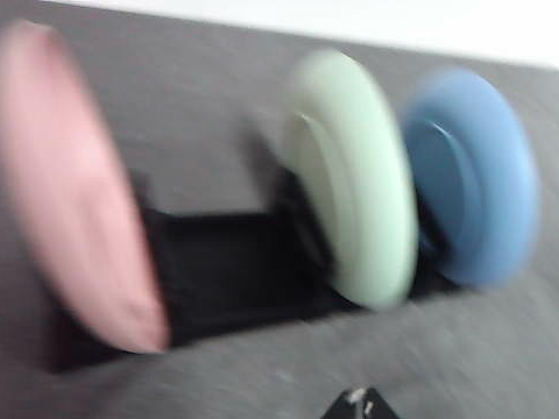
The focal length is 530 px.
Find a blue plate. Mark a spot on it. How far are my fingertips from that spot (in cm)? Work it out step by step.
Where the fingertips would meet: pixel (363, 406), depth ≈ 12.3 cm
Blue plate: pixel (473, 168), depth ≈ 39.7 cm
Forward = object depth - fingertip depth = 39.7 - 12.3 = 27.4 cm
Right of the fingertips ≈ 8.5 cm
Down from the fingertips ≈ -11.4 cm
Distance = sqrt(forward^2 + right^2 + down^2) = sqrt(27.4^2 + 8.5^2 + (-11.4)^2) = 30.9 cm
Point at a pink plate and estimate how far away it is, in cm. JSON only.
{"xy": [56, 156], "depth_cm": 23.9}
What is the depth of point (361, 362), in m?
0.456
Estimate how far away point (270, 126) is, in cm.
59.5
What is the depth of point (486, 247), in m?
0.430
